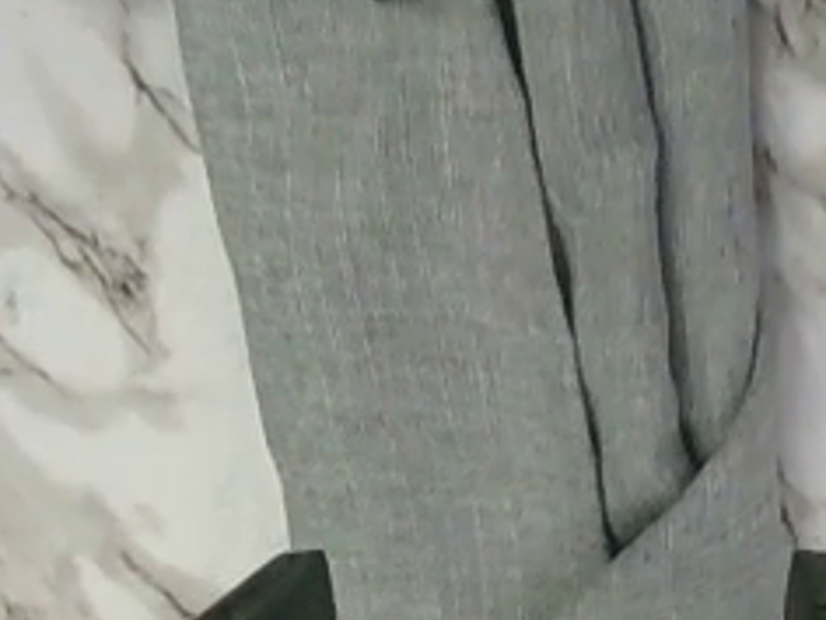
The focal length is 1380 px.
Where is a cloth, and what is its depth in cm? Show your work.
Position in the image: (488, 176)
Endpoints: (213, 184), (751, 148)
Apparent size = √((751 - 213)² + (184 - 148)²) = 539 px
Actual size ≈ 8.4 cm
Depth = focal length · actual size / apparent size = 1380 · 8.4 / 539 = 21.5 cm
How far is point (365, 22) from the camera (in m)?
0.199
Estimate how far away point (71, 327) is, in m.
0.264
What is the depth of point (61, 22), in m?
0.233
